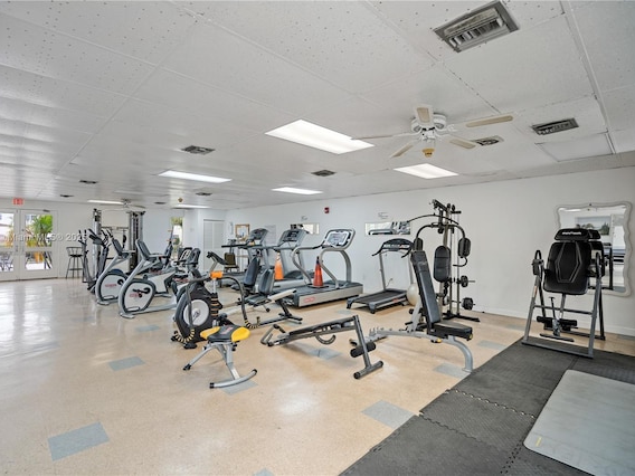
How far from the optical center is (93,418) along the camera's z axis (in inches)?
90.8

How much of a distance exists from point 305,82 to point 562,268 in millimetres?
4317

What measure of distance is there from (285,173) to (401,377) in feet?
11.1

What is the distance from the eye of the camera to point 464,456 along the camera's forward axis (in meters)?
2.07

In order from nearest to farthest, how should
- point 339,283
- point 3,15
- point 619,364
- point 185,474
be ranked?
point 3,15
point 185,474
point 619,364
point 339,283

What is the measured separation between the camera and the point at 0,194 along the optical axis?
7905mm

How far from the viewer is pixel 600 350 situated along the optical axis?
4136mm

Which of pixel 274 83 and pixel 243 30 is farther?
pixel 274 83

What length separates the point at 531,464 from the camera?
2.04 m

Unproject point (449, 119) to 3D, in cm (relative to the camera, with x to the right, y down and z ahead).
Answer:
(114, -103, 291)

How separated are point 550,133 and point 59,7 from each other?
12.8 ft

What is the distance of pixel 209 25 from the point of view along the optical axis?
1.61 meters

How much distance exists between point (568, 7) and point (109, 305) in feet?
23.6

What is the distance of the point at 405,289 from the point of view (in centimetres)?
703

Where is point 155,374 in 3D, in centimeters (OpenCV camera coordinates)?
(-155, 131, 309)

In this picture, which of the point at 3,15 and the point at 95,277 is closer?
the point at 3,15

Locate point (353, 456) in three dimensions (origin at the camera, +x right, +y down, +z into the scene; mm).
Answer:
(217, 1330, 2021)

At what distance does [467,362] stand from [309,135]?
9.21 ft

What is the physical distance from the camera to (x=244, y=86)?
2257 mm

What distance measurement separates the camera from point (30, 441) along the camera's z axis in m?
2.02

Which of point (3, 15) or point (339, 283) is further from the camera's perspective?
point (339, 283)

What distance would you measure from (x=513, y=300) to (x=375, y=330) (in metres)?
3.06

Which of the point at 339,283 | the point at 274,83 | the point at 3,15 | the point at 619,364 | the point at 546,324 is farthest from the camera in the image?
the point at 339,283
